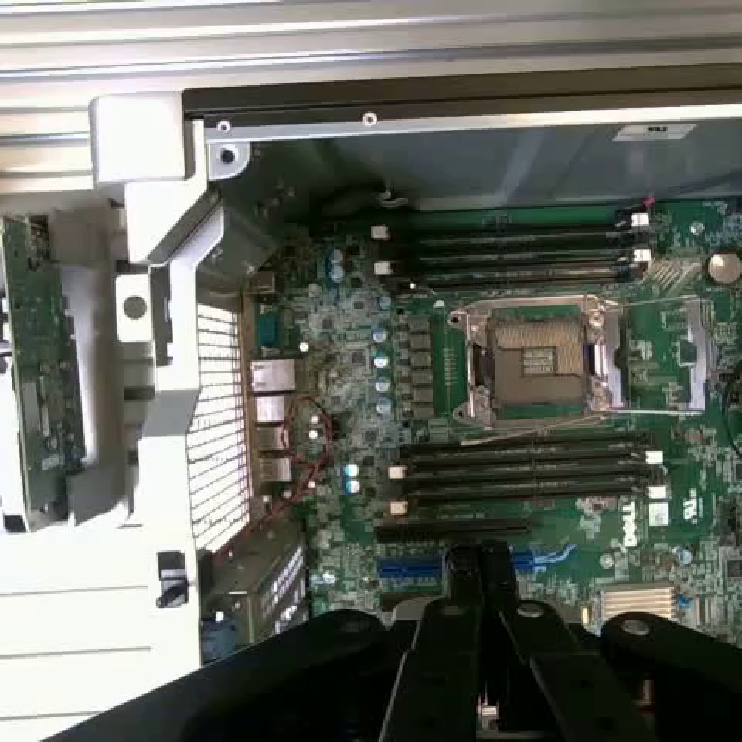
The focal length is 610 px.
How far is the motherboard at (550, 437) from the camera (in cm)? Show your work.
True size ≈ 27.0 cm
Endpoints: (259, 447), (722, 432)
Apparent size = √((722 − 259)² + (447 − 432)²) = 463 px
Distance from the camera = focal length × true size / apparent size = 610 × 27.0 / 463 = 35.6 cm
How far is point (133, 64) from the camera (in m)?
0.374
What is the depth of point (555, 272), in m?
0.355
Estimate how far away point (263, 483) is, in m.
0.339
